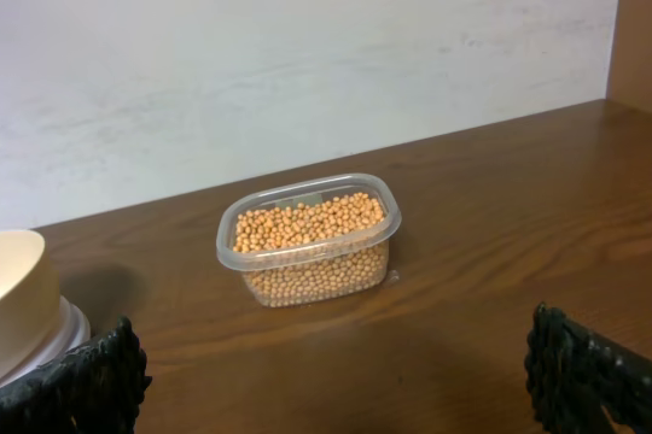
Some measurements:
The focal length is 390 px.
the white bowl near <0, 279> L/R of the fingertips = left
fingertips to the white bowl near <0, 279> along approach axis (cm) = 22.5
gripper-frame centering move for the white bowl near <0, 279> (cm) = left 30.0 / down 13.0
